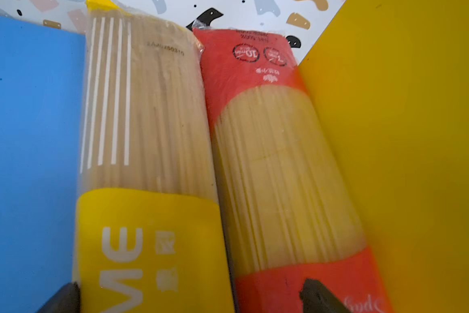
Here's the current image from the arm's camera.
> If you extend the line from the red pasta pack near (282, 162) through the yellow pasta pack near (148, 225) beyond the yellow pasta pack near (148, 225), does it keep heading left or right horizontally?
left
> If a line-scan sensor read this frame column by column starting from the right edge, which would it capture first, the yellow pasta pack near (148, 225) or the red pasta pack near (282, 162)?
the red pasta pack
